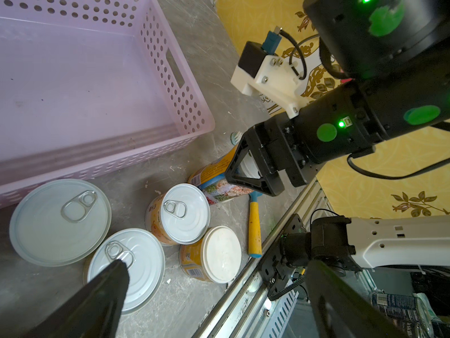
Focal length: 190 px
With the gripper as reference, the yellow handle sits to the right.
The forward distance from the fingertips along the tool axis to the yellow handle is 8.6 in.
